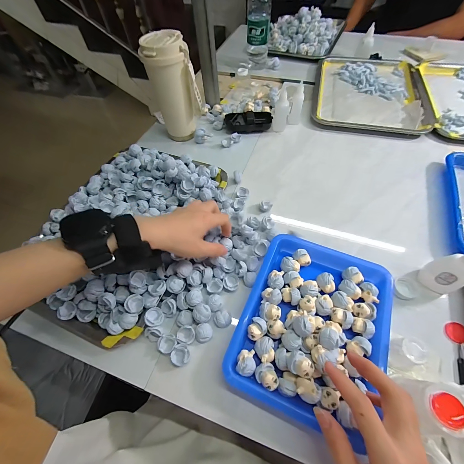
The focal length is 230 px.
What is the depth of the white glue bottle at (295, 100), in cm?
53.9
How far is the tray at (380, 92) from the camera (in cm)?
61.9
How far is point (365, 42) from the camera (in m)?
0.666
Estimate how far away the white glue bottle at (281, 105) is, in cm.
52.4
